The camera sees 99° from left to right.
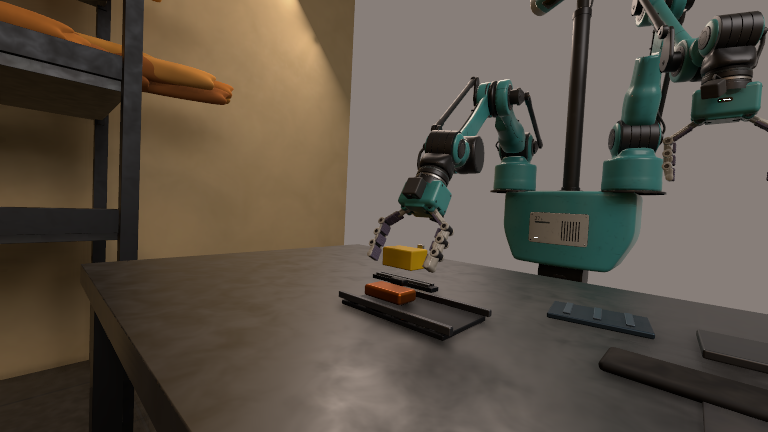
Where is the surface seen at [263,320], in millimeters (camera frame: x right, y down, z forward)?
(-184, 160, 504)

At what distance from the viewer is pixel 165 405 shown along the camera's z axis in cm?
30.3

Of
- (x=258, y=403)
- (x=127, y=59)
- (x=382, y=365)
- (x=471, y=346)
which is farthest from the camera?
(x=127, y=59)

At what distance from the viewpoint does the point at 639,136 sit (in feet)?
3.127

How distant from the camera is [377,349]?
42.2 centimetres

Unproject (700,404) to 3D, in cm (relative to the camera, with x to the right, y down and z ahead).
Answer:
(31.9, 19.0, 33.2)

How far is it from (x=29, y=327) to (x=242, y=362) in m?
2.185

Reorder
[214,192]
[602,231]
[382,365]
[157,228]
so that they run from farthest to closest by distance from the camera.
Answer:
[214,192] > [157,228] > [602,231] > [382,365]

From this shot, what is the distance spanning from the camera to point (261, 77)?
252.9 cm

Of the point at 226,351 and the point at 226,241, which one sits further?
the point at 226,241

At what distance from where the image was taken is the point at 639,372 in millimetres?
368

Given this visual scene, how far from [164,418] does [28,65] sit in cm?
141.8

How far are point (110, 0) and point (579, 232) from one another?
8.330ft

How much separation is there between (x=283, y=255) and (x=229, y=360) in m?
0.753

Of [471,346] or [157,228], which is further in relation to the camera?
[157,228]

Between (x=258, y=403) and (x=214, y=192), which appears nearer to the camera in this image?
(x=258, y=403)

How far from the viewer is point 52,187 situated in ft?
5.704

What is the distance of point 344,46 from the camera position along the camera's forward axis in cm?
309.4

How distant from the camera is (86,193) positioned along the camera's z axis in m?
1.837

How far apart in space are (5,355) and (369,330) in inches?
89.55

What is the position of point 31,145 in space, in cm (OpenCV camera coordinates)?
(-179.4, -35.9, 167.5)

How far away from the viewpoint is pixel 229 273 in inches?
31.73

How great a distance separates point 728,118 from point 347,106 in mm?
2899
